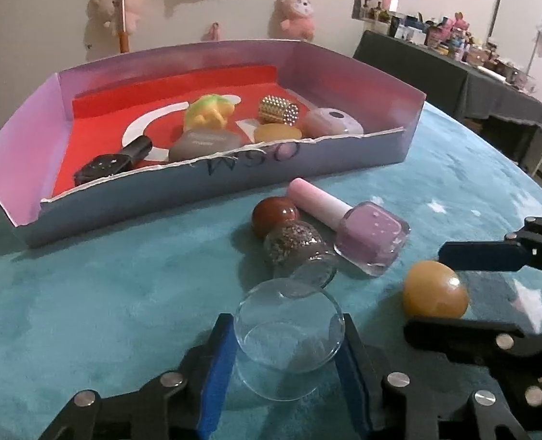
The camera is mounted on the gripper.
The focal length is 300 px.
<question>In three-dimensional space, how far apart are point (304, 49) and point (473, 38)?</question>
<answer>My estimate is 196.2 cm.</answer>
<question>What distance is there between point (135, 70) and point (118, 126)?</question>
<answer>Roughly 7.8 cm.</answer>
<question>How far does the camera sit from point (187, 436)?</question>
<answer>Point (187, 436) sits about 5.8 cm away.</answer>
<question>I'd like the distance from the camera to point (118, 126).</question>
<answer>27.1 cm, roughly.</answer>
